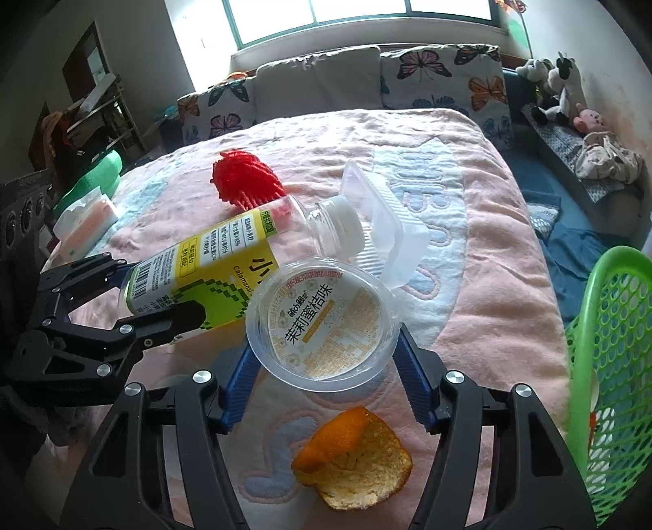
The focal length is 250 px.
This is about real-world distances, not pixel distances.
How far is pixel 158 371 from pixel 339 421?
142 millimetres

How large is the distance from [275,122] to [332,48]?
148.2cm

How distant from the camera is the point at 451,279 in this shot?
149mm

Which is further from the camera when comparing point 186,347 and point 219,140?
point 219,140

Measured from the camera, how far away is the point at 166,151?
1.34m

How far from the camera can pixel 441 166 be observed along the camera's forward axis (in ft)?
0.78

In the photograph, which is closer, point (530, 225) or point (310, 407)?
point (310, 407)

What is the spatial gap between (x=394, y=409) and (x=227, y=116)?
4.333 feet

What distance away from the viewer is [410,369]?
0.289 ft

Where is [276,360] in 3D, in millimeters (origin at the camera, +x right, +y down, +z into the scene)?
(-22, 42, 101)

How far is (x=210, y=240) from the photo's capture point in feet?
0.45

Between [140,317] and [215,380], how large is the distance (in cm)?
7.0

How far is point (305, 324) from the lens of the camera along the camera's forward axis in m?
0.11

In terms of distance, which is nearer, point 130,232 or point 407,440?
point 407,440

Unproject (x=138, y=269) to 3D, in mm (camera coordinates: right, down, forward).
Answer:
(-128, 4, 135)

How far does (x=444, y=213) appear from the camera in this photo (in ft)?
0.62

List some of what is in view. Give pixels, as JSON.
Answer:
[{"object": "clear plastic cup", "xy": [322, 322]}]

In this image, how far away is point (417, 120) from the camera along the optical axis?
0.34m
